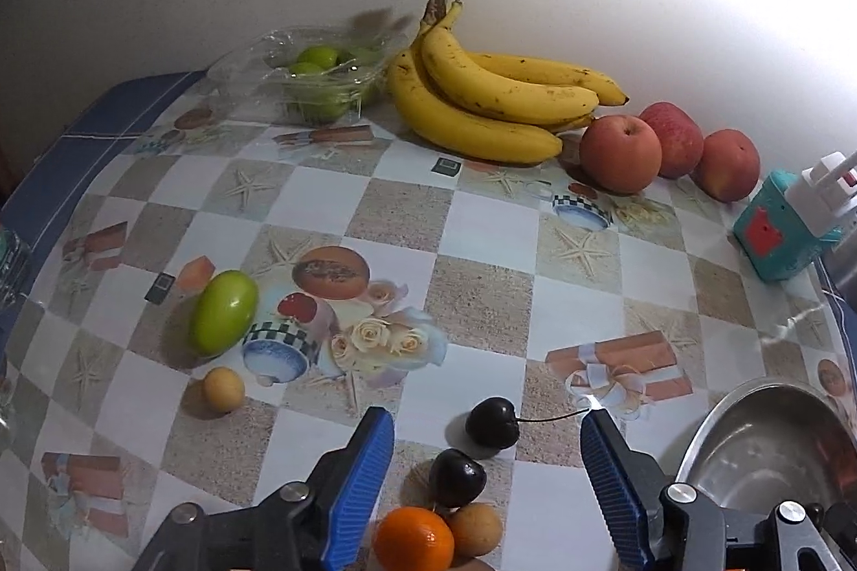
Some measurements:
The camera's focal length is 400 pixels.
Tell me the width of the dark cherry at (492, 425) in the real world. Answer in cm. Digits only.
2.6
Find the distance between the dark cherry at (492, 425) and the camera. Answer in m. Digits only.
0.192
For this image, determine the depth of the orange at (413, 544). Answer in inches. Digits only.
5.7
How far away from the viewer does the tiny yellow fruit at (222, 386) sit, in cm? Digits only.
17.3
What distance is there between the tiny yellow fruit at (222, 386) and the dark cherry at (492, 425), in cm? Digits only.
14.3
